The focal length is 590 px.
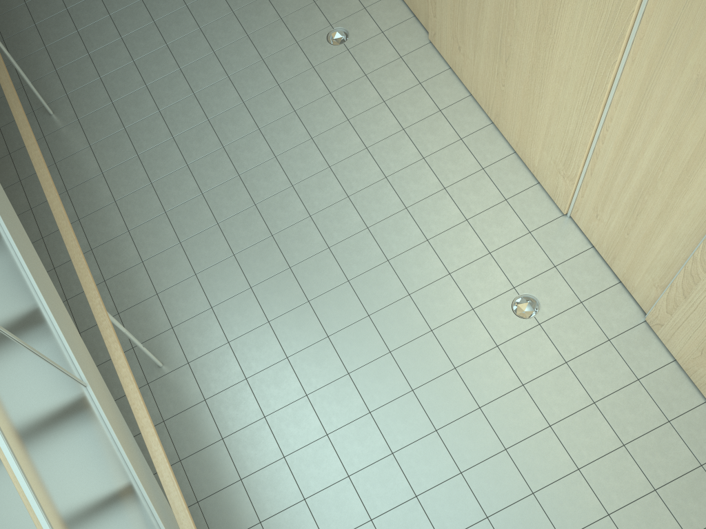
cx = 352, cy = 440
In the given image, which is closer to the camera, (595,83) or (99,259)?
(595,83)

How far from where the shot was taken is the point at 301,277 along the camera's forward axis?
4.27 meters

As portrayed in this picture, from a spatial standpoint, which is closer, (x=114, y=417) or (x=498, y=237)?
(x=114, y=417)

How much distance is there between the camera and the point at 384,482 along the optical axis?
3772mm

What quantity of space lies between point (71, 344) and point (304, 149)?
2.64 m

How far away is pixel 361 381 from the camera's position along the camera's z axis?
157 inches

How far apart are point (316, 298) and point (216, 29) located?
2.83 m

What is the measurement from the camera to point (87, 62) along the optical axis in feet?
16.9

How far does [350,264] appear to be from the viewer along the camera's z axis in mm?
4255

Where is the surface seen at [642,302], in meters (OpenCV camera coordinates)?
(1.90, -0.90, 3.84)

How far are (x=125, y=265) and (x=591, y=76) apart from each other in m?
3.37

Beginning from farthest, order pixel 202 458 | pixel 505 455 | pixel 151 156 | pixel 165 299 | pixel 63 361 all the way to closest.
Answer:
pixel 151 156, pixel 165 299, pixel 202 458, pixel 505 455, pixel 63 361

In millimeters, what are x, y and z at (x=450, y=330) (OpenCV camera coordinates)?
(669, -751, 4017)

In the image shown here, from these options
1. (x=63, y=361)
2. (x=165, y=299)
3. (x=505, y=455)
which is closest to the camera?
(x=63, y=361)

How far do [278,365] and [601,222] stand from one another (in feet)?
7.69

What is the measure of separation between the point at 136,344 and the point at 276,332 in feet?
3.10

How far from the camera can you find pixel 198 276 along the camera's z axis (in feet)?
14.4

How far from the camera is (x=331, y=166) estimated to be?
14.8 ft

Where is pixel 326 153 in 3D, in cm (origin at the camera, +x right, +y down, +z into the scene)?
(-21, -223, 456)

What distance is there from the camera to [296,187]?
4509 millimetres

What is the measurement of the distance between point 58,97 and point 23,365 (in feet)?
13.1

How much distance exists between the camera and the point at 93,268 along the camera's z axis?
452cm
